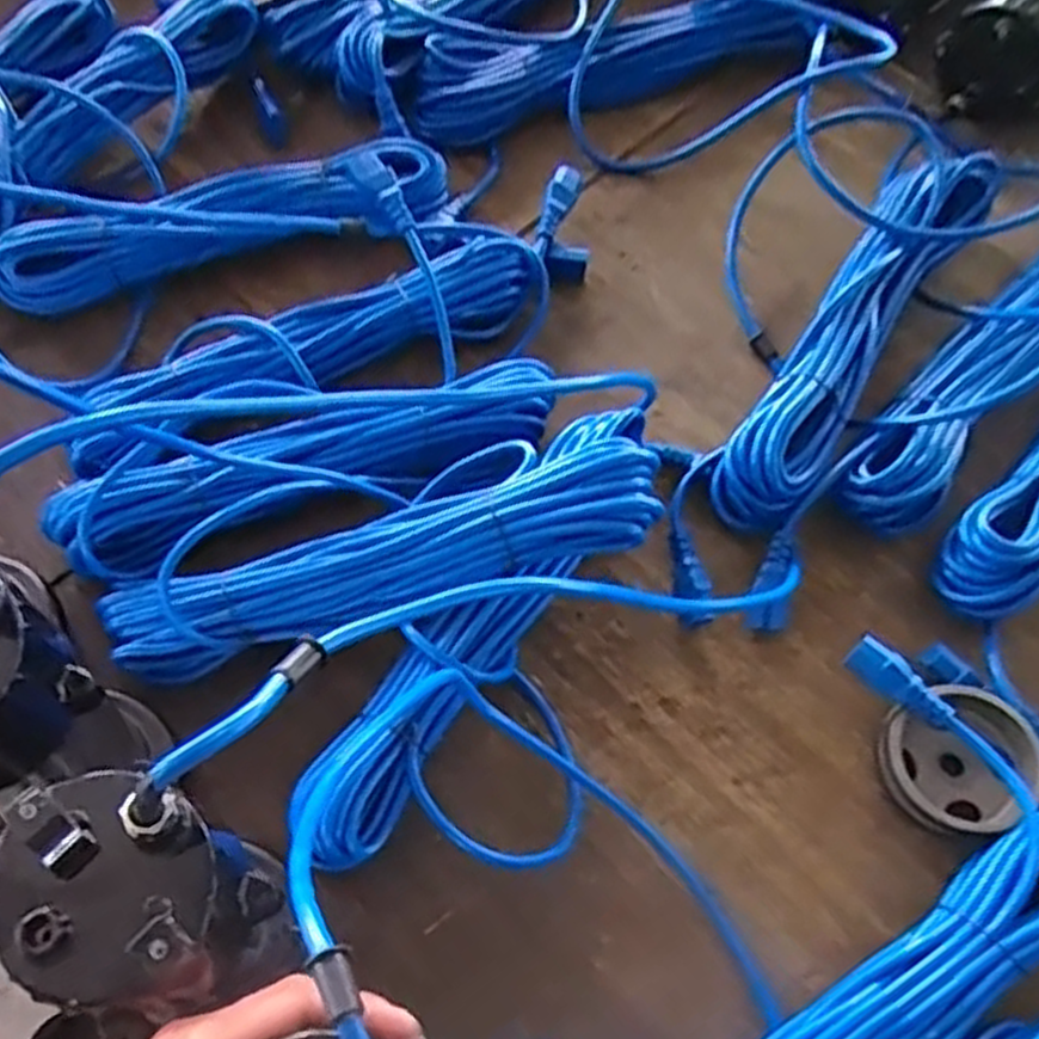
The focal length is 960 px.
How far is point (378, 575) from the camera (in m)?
0.55
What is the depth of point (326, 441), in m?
0.61
